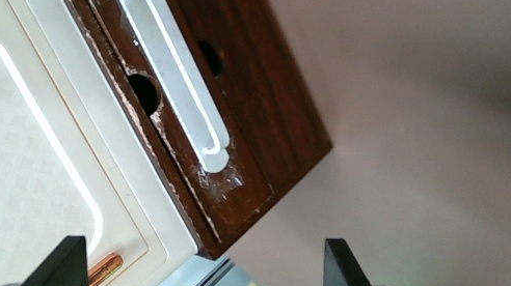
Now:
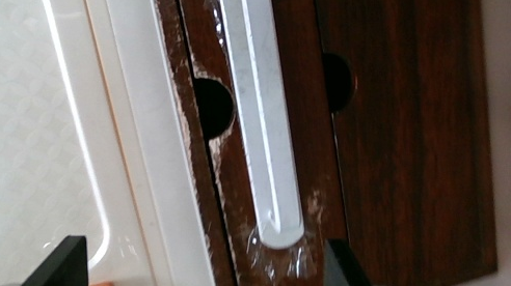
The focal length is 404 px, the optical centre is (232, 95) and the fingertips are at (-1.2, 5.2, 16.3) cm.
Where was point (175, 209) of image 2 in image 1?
[140, 177]
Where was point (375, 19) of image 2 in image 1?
[218, 14]
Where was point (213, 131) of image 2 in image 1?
[150, 108]
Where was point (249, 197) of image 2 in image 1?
[188, 144]
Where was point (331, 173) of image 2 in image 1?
[229, 114]
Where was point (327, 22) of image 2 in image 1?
[194, 21]
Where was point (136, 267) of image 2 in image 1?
[128, 232]
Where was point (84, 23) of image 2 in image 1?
[35, 60]
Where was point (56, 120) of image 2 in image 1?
[32, 139]
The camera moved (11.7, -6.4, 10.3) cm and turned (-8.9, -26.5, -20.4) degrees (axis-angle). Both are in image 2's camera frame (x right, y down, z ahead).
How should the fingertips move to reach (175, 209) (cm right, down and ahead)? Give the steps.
Match in image 1: (140, 177)
Lens distortion: small
Corrected for the turn = (140, 177) rotated by (8.9, 26.5, 20.4) degrees = (315, 110)
Disparity in x = 315 - 175 = 140 px
Pixels from centre = 315 - 232 = 83 px
Depth = (focal length * move right - pixels from centre * move ahead) / disparity = (404 * 11.7 - 83 * 10.3) / 140 = (4726.8 - 854.9) / 140 = 3871.9 / 140 = 27.7 cm
Right of the camera = (x - centre x) * depth / focal length = (175 - 232) * 27.7 / 404 = -3.9 cm
Down from the camera = (y - centre y) * depth / focal length = (209 - 95) * 27.7 / 404 = 7.8 cm
Offset = (right, down, depth) - fingertips = (-3.9, 7.8, 27.7) - (-1.2, 5.2, 16.3) = (-2.7, 2.6, 11.4) cm
Would the fingertips close on that exact spot? no
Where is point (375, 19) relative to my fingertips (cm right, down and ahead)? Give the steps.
Match in image 1: (218, 14)
Lens distortion: small
Corrected for the turn = (218, 14) rotated by (8.9, 26.5, 20.4) degrees = (465, -30)
Disparity in x = 465 - 375 = 90 px
Pixels from centre = 465 - 232 = 233 px
Depth = (focal length * move right - pixels from centre * move ahead) / disparity = (404 * 11.7 - 233 * 10.3) / 90 = (4726.8 - 2399.9) / 90 = 2326.9 / 90 = 25.9 cm
Right of the camera = (x - centre x) * depth / focal length = (375 - 232) * 25.9 / 404 = 9.2 cm
Down from the camera = (y - centre y) * depth / focal length = (19 - 95) * 25.9 / 404 = -4.9 cm
Offset = (right, down, depth) - fingertips = (9.2, -4.9, 25.9) - (-1.2, 5.2, 16.3) = (10.4, -10.1, 9.6) cm
Would the fingertips close on that exact spot? no
